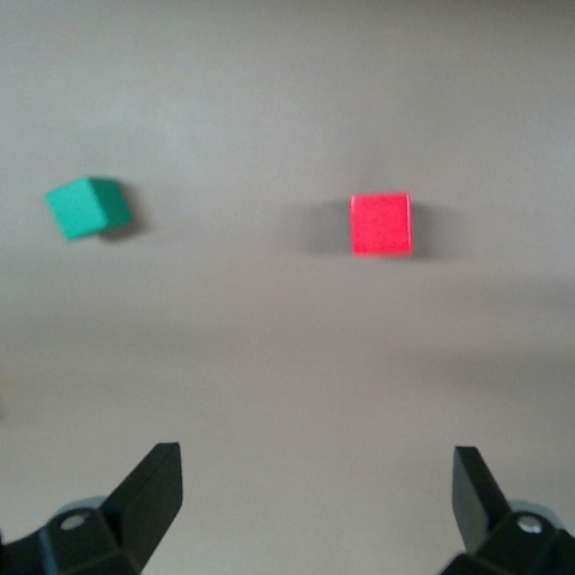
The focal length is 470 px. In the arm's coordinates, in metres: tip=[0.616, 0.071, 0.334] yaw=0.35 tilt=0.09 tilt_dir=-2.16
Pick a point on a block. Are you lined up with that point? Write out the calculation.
Block: at (90, 206)
Spot straight below the gripper: (361, 292)
Offset right in the picture ≈ -0.256 m
Offset up in the picture ≈ 0.095 m
Picture right, in the arm's axes = (cos(yaw), sin(yaw)) = (cos(0.35), sin(0.35)) = (0.939, 0.343)
Picture up, in the arm's axes = (-sin(yaw), cos(yaw)) = (-0.343, 0.939)
Move = offset right · picture right + offset up · picture up = -0.256 · (0.939, 0.343) + 0.095 · (-0.343, 0.939) = (-0.273, 0.001) m
New position = tip + move = (0.616, 0.071) + (-0.273, 0.001) = (0.343, 0.072) m
Length of the move = √((-0.273)² + 0.001²) = 0.273 m
Lined up (within 0.02 m)? 0.273 ≥ 0.02, so no
